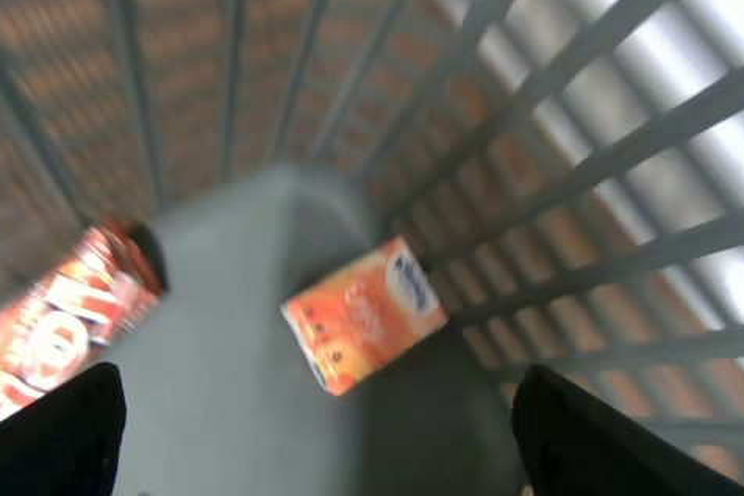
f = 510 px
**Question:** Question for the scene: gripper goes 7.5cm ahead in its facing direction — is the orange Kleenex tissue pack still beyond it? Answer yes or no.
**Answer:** Yes

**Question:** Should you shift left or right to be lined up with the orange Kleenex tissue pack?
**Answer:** Right

